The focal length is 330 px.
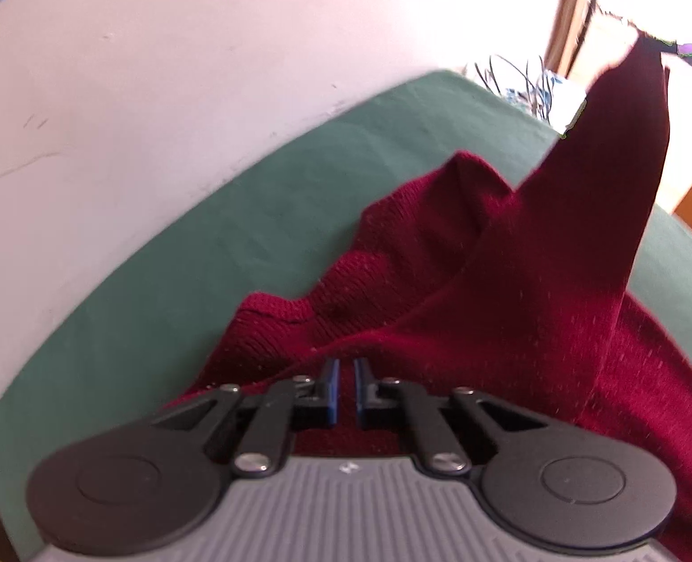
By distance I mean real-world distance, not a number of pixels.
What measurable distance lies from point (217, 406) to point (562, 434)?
3.40 inches

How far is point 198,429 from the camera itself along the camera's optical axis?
2.65 inches

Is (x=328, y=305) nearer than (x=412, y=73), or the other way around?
(x=328, y=305)

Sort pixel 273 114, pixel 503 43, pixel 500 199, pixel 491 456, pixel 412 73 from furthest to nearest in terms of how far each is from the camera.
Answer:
1. pixel 503 43
2. pixel 412 73
3. pixel 273 114
4. pixel 500 199
5. pixel 491 456

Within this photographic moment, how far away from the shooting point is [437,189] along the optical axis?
263mm

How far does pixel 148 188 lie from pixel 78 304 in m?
0.12

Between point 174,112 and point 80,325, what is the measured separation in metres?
0.19

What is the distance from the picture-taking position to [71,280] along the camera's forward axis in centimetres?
21.1

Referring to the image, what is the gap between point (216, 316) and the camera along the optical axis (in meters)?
0.22

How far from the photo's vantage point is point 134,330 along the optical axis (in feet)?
0.69

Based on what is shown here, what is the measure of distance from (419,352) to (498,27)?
69.2 cm

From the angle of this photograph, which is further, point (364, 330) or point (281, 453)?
point (364, 330)

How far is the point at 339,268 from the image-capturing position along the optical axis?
0.738ft

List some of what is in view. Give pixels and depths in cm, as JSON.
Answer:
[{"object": "pale wall", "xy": [163, 99], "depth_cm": 19.7}, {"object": "green cloth", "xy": [208, 238], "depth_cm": 25.6}]

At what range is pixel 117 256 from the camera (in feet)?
0.79

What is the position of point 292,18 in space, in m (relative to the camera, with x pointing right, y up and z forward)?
(-0.049, 0.234, 0.227)

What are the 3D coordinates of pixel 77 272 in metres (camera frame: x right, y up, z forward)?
(-0.226, 0.008, 0.212)

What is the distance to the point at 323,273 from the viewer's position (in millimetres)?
226
